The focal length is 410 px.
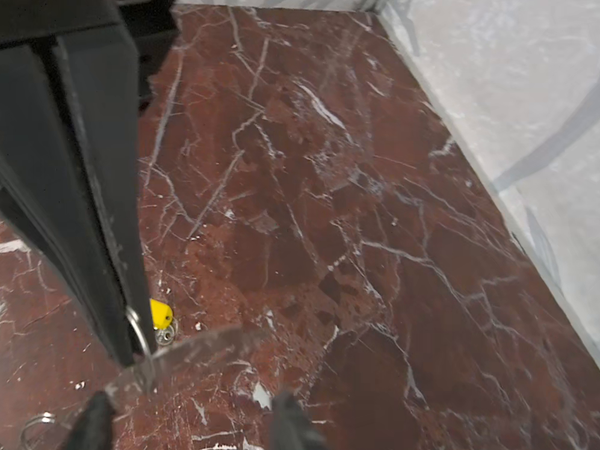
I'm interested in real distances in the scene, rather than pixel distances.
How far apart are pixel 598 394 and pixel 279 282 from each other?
33.5cm

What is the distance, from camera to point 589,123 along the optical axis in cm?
56.1

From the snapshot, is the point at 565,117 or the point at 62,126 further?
the point at 565,117

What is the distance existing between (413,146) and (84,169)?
575 millimetres

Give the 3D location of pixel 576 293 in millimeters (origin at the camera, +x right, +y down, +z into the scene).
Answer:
(308, 69, 594)

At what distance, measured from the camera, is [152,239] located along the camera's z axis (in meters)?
0.403

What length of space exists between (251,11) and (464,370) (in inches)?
21.60

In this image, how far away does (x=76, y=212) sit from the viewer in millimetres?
86

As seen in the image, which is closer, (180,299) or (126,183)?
(126,183)

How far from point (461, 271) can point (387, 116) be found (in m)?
0.224

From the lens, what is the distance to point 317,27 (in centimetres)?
69.2

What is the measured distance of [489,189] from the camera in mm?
645

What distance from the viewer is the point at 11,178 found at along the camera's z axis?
3.00 inches

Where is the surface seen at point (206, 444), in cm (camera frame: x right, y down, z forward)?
(-7.9, 16.8, 34.4)

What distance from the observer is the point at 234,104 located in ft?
1.761

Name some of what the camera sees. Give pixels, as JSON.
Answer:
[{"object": "loose small wire ring", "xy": [40, 432]}, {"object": "yellow tag", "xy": [160, 311]}]

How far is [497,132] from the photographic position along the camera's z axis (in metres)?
0.652

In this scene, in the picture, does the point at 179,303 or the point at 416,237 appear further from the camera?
the point at 416,237
